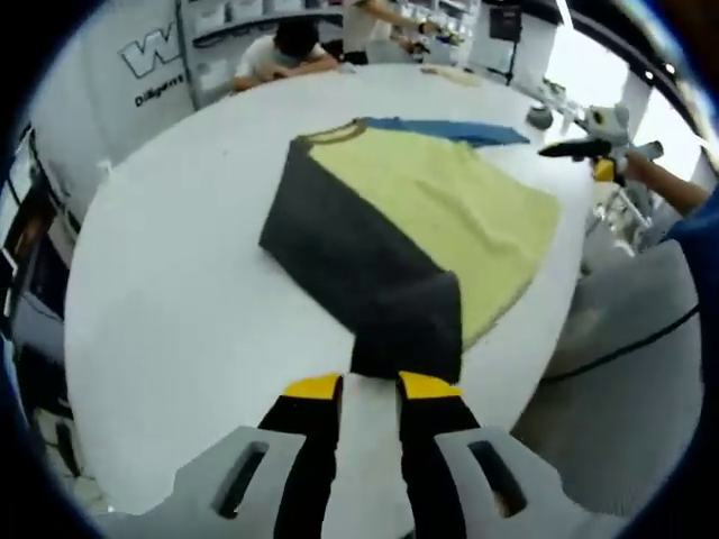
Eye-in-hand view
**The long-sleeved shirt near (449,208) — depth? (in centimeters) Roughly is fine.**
Close to 28 centimeters.

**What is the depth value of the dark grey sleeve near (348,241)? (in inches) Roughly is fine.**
10 inches from the camera.

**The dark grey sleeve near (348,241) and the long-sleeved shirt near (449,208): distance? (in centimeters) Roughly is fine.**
Approximately 14 centimeters.

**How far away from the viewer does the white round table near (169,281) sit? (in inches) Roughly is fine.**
Approximately 8 inches.

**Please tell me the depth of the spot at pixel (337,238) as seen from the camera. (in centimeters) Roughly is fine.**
About 25 centimeters.

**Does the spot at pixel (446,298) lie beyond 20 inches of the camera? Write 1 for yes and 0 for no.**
0

